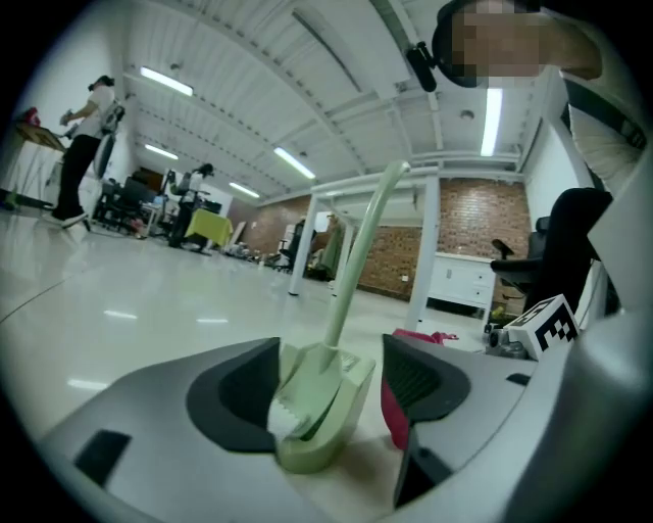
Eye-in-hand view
Next, the distance between pixel (278, 234) and the handle at (362, 246).
17.1 feet
How much is the distance from pixel (263, 200) to pixel (230, 136)?
10.7 feet
What is the depth value of pixel (230, 136)?
9.1 feet
Estimate depth: the handle at (362, 246).
0.5 feet
Of the two, pixel (263, 200) and pixel (379, 146), which one is farther back?
pixel (263, 200)
Please estimate how far pixel (379, 146) lies from pixel (359, 334).
11.4 feet
From where the camera stands, is pixel (292, 244) or pixel (359, 334) closer?
pixel (359, 334)
